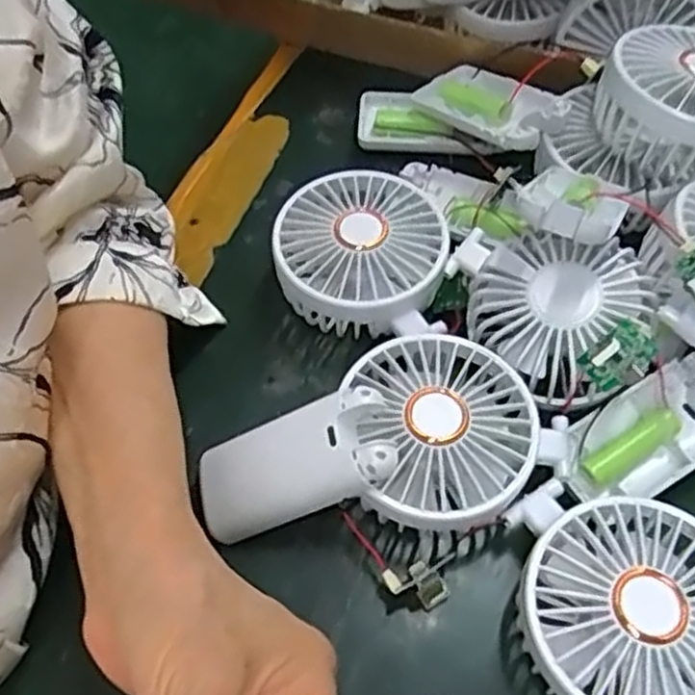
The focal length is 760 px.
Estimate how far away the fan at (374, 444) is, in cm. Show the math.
Opposite edges: (203, 453), (540, 437)
Physical size: about 14.7 cm
Apparent size = sqrt((540 - 203)^2 + (453 - 437)^2) = 337 px
Distance from the camera = focal length * physical size / apparent size = 760 * 14.7 / 337 = 33.2 cm
